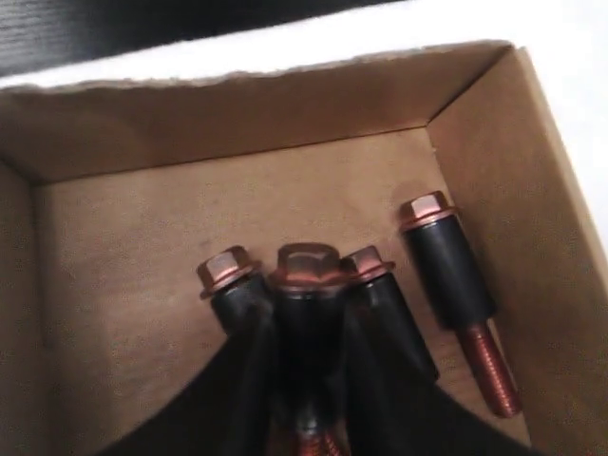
(1) How much is the distance from the cardboard box at (108, 230) to the rusty bolt at (224, 268)? Round it.
Solution: 4 cm
